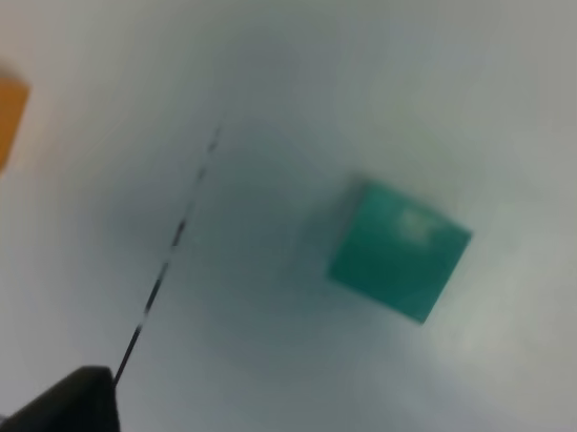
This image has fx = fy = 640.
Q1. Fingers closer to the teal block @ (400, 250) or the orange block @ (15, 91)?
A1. The teal block.

